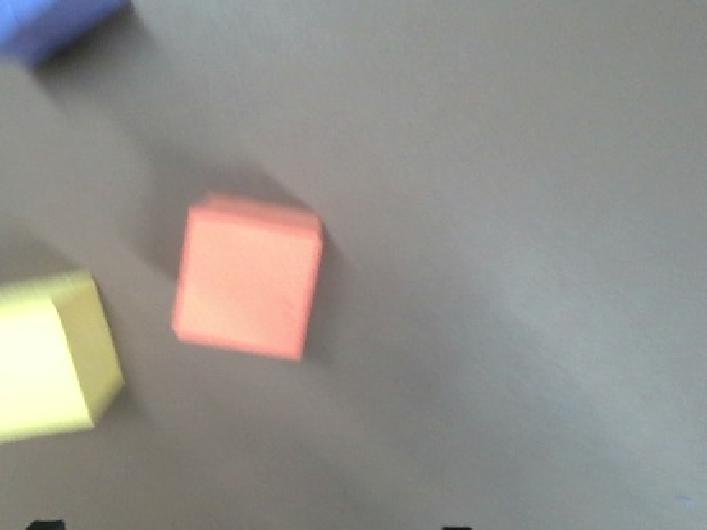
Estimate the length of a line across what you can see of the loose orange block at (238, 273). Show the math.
True span ≈ 6.2 cm
Endpoints: (181, 263), (315, 287)
Apparent span = √((315 - 181)² + (287 - 263)²) = 136 px
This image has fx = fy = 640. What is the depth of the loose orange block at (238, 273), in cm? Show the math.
Depth = focal length · true span / apparent span = 640 · 6.2 / 136 = 29.2 cm
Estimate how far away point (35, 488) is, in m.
0.399
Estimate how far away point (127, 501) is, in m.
0.402
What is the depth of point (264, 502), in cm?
40.1
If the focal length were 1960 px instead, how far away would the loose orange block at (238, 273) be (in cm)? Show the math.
Depth = focal length · true span / apparent span = 1960 · 6.2 / 136 = 89.4 cm
